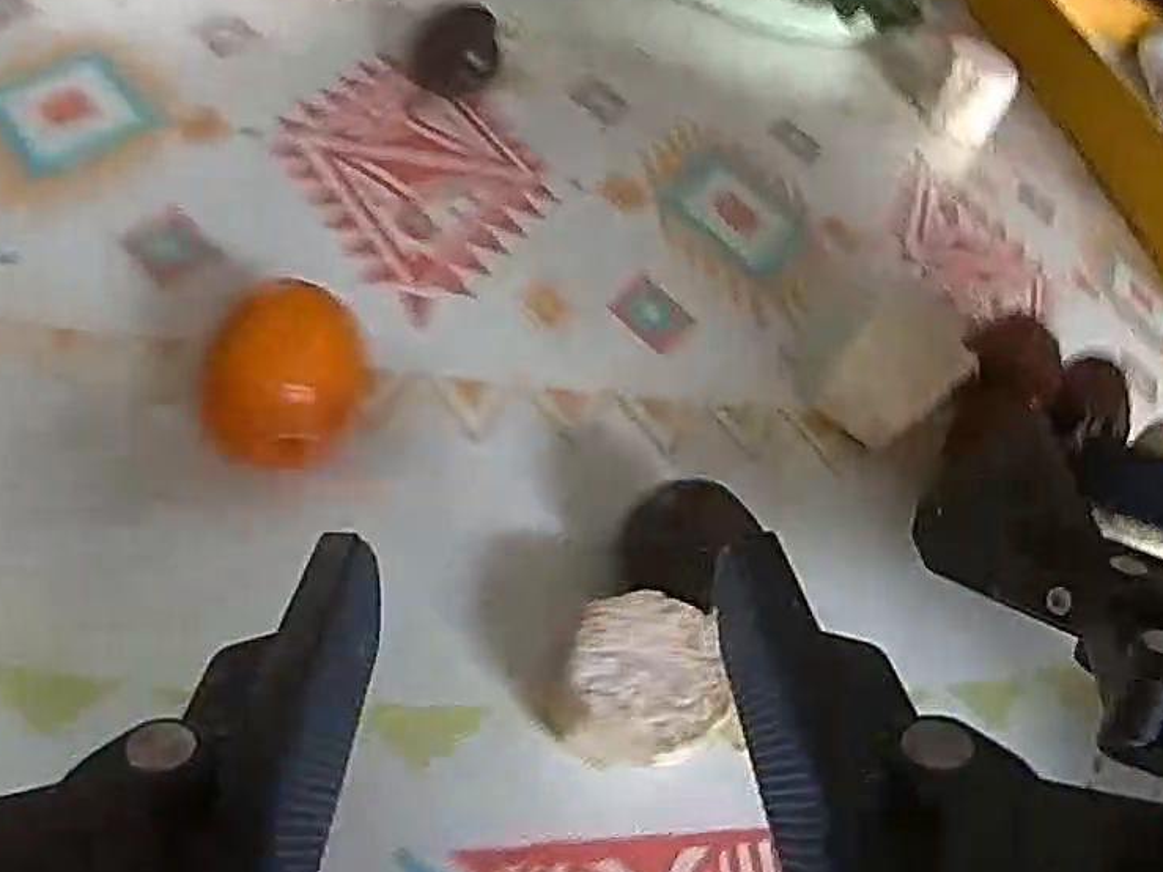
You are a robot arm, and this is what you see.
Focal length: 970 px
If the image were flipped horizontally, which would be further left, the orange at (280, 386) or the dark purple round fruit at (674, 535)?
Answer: the dark purple round fruit
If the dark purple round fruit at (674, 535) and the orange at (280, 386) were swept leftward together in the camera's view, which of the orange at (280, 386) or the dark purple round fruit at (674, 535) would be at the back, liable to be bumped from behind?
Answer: the dark purple round fruit
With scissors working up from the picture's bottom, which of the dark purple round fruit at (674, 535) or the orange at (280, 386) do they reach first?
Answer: the dark purple round fruit
